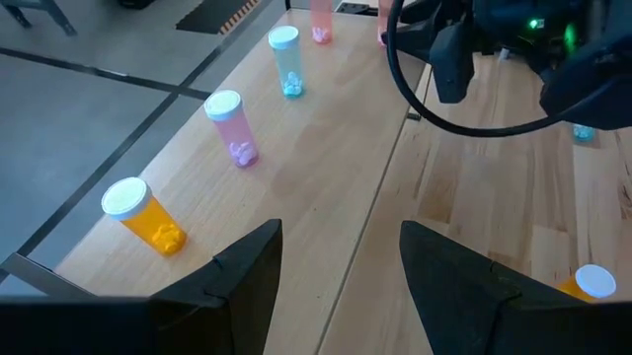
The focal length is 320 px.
- lateral move to align with the orange bottle at (130, 203): 116 millimetres left
